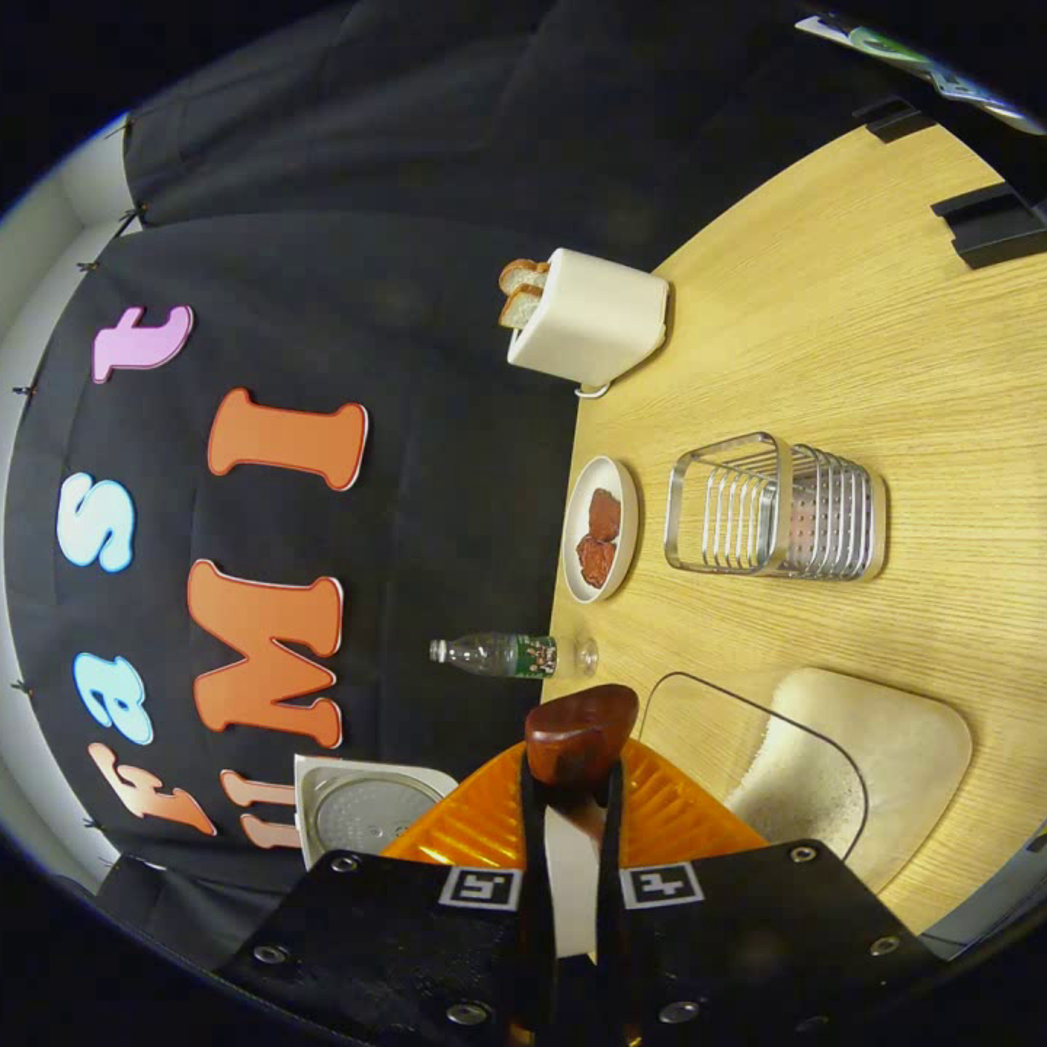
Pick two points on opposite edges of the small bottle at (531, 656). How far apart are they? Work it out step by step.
Actual size ≈ 21.7 cm
Edge pixels: (430, 650), (596, 660)
Size in pixels = √((596 - 430)² + (660 - 650)²) = 166 px
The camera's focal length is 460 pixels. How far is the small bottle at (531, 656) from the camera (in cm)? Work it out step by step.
Depth = focal length · actual size / size in pixels = 460 · 21.7 / 166 = 60.1 cm
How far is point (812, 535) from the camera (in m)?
0.205
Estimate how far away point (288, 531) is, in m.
0.699
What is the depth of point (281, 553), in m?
0.695
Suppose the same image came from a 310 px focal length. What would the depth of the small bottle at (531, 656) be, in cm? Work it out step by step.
Depth = focal length · actual size / size in pixels = 310 · 21.7 / 166 = 40.5 cm
